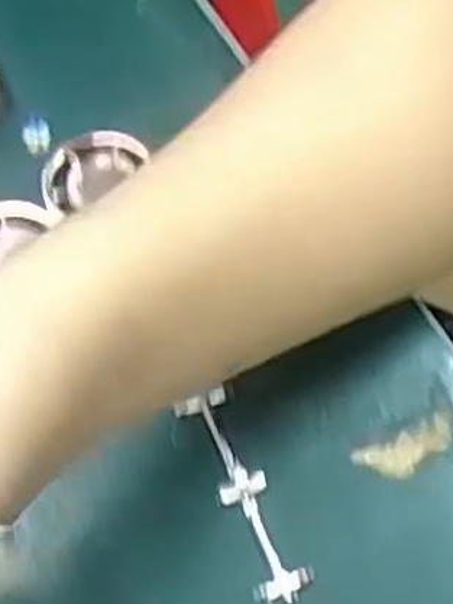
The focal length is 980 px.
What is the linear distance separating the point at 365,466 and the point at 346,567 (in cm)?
3.3

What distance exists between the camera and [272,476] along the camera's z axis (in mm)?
291

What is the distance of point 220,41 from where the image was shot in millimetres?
380

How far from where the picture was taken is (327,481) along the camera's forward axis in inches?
11.46

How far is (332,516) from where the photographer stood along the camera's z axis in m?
0.28

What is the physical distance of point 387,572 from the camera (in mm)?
277

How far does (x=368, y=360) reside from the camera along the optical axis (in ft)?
1.03

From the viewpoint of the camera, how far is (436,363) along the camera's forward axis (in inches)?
12.28

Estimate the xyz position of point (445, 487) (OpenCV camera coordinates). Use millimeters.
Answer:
(66, 56, 289)

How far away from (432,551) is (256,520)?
0.05 meters

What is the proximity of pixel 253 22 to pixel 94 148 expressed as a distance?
90.7 centimetres

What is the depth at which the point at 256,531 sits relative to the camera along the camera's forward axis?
0.28 m

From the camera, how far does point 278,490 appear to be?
0.948 ft

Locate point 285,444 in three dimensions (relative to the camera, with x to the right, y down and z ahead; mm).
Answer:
(18, 44, 297)

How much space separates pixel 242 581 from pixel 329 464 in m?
0.04

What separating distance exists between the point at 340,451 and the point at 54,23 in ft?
0.68

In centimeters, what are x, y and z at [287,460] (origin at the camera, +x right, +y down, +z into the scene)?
(1.9, 4.8, 29.5)
